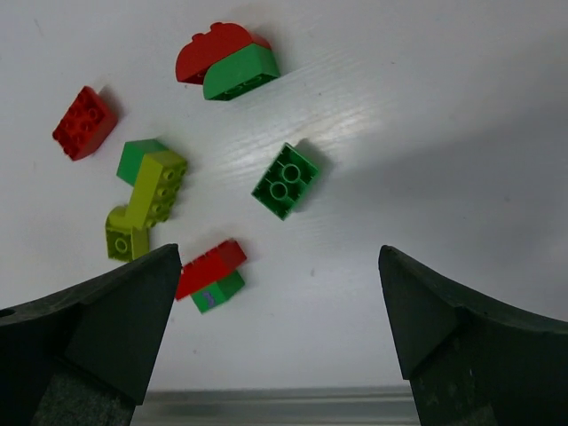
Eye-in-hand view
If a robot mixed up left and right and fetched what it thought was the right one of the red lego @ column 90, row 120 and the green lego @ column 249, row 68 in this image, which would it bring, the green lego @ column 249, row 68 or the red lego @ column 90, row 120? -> the red lego
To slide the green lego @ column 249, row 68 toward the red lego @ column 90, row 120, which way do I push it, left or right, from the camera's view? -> left
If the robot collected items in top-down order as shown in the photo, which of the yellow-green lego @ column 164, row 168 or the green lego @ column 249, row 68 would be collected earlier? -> the green lego
